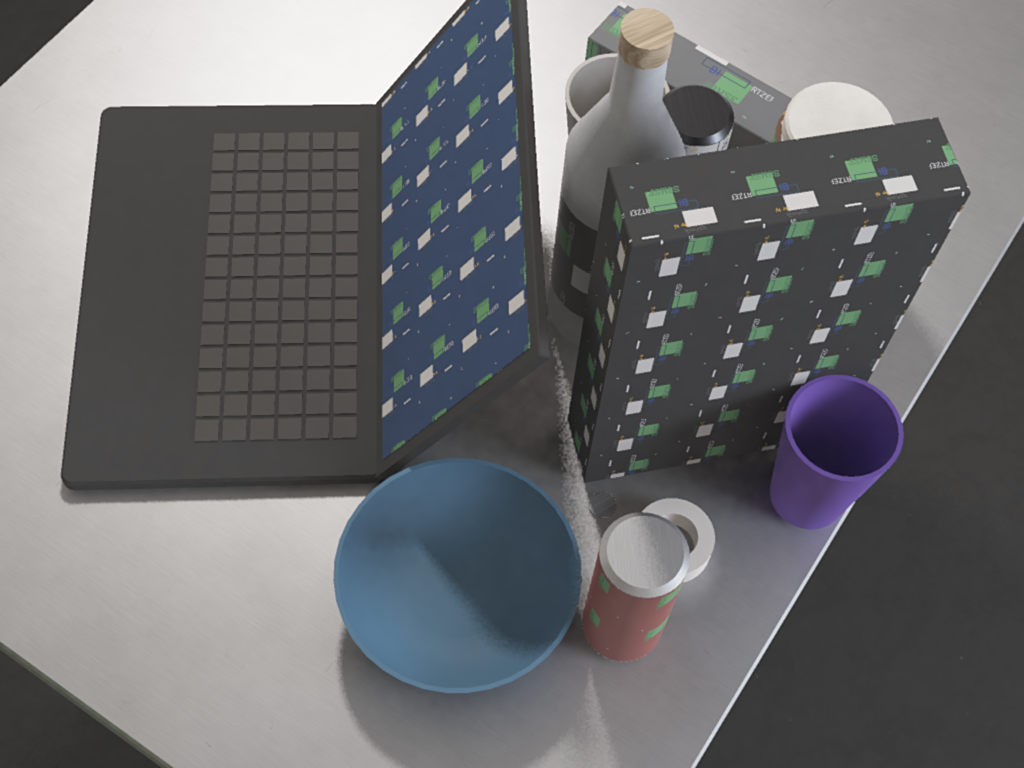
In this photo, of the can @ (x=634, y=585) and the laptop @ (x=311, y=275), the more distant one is the laptop.
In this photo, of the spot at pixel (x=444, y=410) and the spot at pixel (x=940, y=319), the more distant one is the spot at pixel (x=940, y=319).
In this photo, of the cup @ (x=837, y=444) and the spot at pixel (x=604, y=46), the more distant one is the spot at pixel (x=604, y=46).
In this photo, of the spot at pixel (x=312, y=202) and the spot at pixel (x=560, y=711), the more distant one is the spot at pixel (x=312, y=202).
